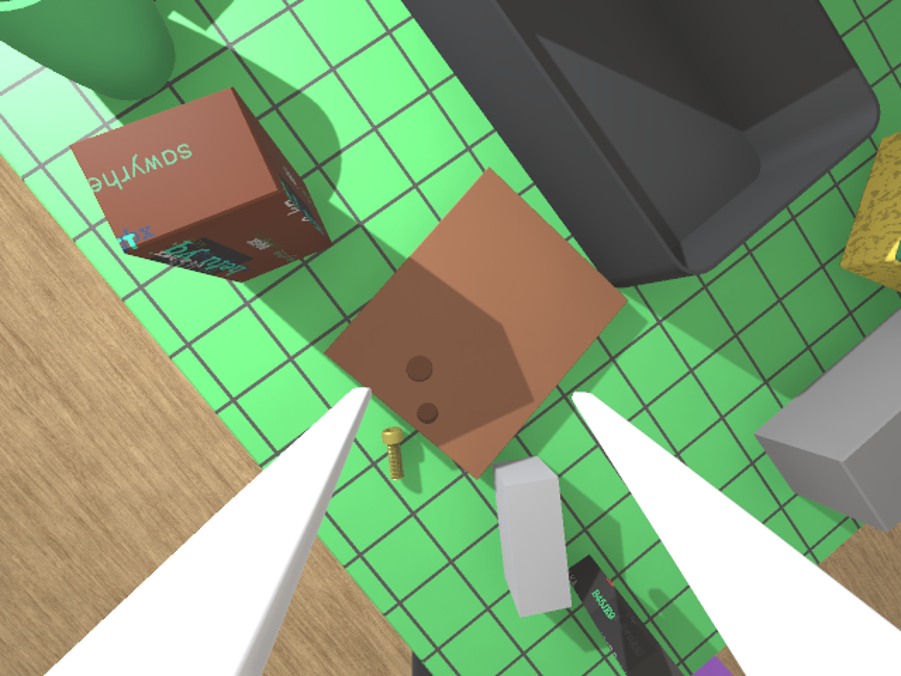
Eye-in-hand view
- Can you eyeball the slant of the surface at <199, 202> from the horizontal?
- 0°.
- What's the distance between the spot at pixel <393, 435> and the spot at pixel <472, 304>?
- 0.089 meters.
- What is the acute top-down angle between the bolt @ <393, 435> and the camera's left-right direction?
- 84°.
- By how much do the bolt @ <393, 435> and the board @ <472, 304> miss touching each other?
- 0.006 meters.
